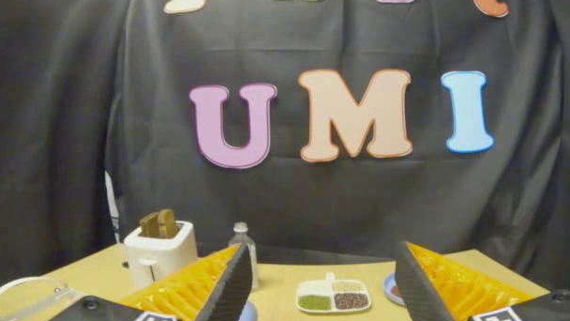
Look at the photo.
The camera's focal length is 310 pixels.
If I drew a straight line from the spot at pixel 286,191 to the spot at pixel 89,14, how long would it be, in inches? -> 43.2 inches.
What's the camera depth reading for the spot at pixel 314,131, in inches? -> 38.2 inches.
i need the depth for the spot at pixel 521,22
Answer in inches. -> 33.1 inches.
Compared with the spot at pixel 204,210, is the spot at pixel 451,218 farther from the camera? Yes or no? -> No.
